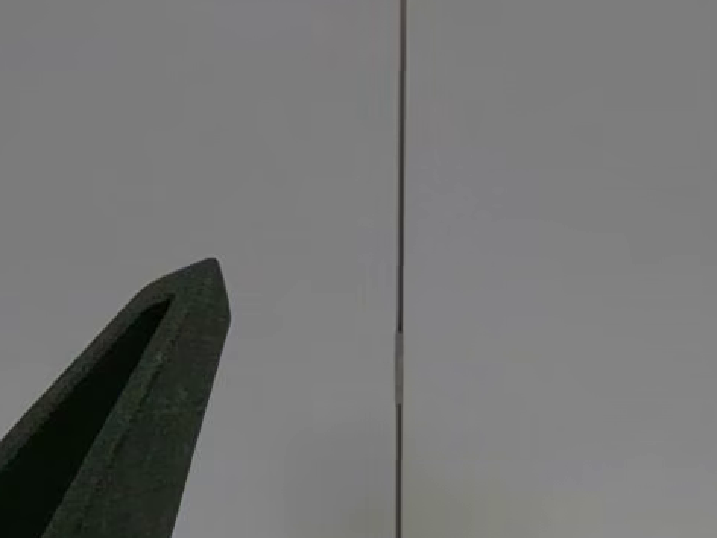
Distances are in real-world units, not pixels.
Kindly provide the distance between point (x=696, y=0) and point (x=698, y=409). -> roughly 23.3 cm
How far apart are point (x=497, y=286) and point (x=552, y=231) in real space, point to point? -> roughly 4.5 cm
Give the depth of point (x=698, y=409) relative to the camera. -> roughly 56.1 cm
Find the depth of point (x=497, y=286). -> roughly 56.1 cm
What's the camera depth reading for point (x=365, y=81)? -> roughly 53.9 cm
